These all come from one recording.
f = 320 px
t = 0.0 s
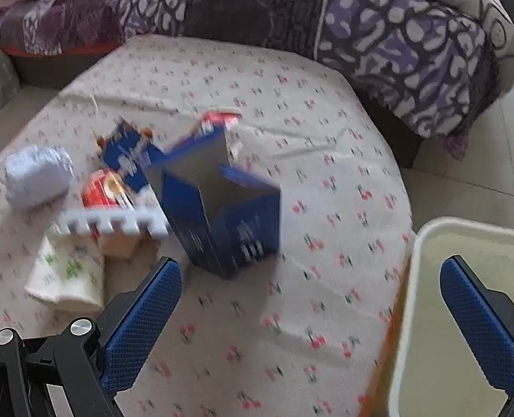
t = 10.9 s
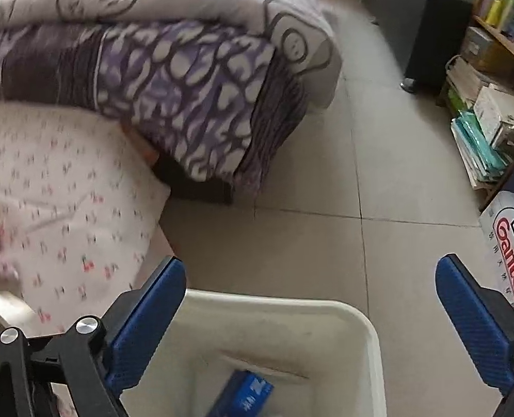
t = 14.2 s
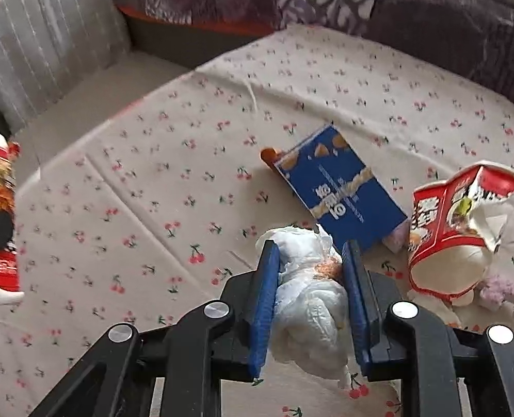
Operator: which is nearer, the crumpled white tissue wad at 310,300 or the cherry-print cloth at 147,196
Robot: crumpled white tissue wad
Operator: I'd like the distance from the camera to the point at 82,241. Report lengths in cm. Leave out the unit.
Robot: 27.7
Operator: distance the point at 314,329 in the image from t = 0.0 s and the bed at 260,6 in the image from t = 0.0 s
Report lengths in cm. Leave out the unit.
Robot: 48.7
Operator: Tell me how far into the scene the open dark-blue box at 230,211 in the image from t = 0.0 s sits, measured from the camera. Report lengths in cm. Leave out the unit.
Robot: 19.6
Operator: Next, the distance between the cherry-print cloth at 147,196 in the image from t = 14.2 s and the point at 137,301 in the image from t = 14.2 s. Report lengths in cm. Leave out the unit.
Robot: 10.4
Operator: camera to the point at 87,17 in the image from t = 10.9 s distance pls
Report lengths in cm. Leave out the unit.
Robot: 43.9
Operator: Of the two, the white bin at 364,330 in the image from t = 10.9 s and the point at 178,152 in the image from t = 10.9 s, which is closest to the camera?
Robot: white bin at 364,330 in the image from t = 10.9 s
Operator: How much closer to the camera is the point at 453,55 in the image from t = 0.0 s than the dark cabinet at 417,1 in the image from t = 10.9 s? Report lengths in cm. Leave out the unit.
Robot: 39.8
